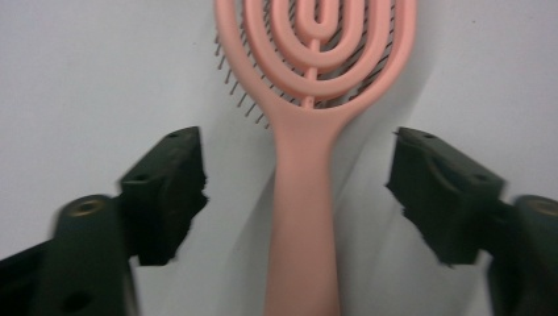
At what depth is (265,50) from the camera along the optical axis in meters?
0.102

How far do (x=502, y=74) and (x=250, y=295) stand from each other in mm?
138

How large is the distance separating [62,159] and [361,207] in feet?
0.531

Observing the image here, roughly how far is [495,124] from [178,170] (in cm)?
12.0

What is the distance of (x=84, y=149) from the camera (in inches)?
6.17

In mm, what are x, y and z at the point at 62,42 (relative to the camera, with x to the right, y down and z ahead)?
(-139, -74, 181)

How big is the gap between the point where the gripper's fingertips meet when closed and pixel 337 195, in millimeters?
22

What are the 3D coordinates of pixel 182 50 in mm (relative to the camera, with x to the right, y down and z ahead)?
(-53, -59, 157)

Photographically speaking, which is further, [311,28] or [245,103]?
[245,103]

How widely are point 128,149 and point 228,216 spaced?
0.223 ft

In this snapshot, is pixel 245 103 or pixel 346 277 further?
pixel 245 103

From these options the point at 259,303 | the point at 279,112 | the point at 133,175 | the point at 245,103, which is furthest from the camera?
the point at 245,103

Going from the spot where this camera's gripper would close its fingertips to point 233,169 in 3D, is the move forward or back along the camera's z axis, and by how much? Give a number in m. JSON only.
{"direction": "forward", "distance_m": 0.022}

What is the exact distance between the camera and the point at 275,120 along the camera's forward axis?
9.5 centimetres

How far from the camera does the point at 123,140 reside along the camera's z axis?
0.499 feet

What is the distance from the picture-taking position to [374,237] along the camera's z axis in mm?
113

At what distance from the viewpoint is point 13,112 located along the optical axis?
0.176 m

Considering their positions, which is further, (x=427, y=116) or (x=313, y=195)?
(x=427, y=116)

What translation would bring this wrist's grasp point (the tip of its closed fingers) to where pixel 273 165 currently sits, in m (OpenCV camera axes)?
(-0.013, 0.001, 0.018)

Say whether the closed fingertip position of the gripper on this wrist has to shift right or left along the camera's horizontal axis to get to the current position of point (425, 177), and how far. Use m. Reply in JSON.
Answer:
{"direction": "right", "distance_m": 0.032}

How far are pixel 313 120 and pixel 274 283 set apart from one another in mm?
53

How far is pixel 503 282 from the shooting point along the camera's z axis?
0.064m

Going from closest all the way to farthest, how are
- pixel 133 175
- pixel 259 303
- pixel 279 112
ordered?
pixel 133 175 < pixel 279 112 < pixel 259 303

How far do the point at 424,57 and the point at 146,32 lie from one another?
0.493 feet

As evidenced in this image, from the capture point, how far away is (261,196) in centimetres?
12.8

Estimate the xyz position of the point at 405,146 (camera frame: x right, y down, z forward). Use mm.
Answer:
(40, -4, 90)

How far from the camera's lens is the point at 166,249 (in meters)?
0.076
